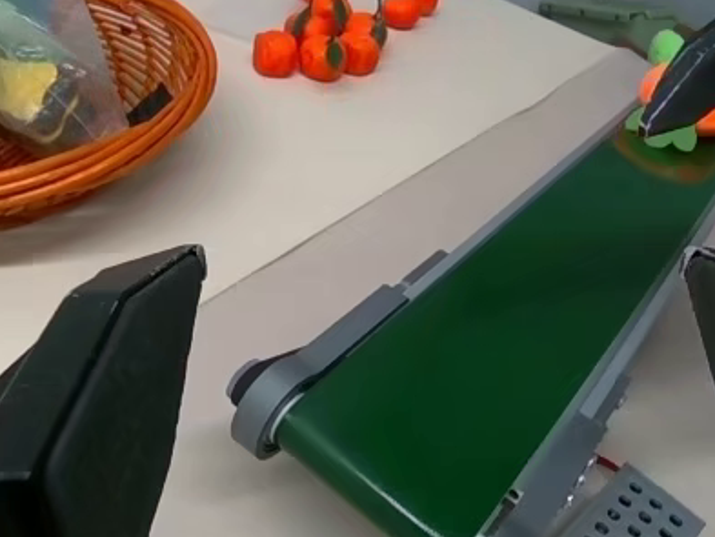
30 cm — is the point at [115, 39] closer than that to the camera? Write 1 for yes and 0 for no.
0
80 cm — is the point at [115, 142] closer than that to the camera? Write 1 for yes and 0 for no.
1
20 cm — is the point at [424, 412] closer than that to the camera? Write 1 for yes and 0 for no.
0
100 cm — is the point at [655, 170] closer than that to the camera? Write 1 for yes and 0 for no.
1
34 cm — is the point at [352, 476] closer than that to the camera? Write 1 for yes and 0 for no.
1
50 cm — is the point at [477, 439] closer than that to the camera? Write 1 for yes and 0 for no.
1
